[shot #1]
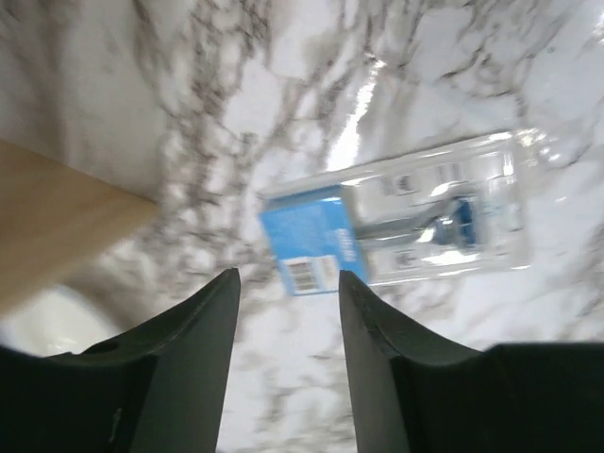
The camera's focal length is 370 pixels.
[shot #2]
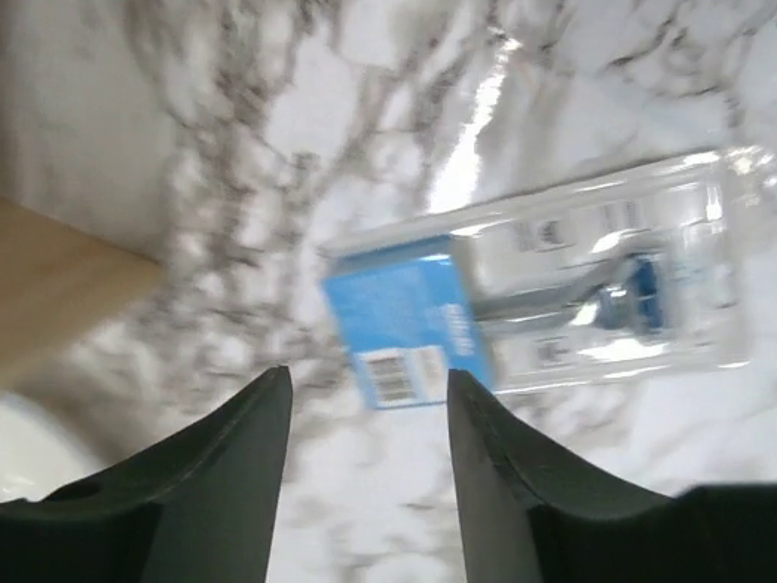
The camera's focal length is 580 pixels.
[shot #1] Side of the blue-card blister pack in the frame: right.
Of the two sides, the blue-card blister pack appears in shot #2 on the right.
